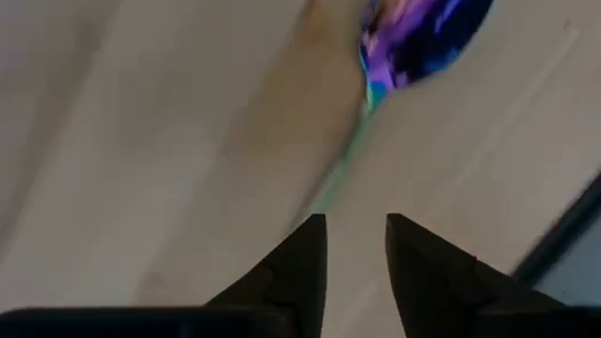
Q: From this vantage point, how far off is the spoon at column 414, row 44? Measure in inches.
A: 4.6 inches
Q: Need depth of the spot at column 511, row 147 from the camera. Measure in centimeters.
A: 15.0 centimeters
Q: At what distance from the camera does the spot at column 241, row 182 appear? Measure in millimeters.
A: 140 millimeters
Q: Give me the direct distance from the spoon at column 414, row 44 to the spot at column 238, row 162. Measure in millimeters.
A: 72 millimeters
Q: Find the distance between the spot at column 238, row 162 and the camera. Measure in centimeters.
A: 13.7 centimeters
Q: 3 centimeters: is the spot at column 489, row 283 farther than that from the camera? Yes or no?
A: yes
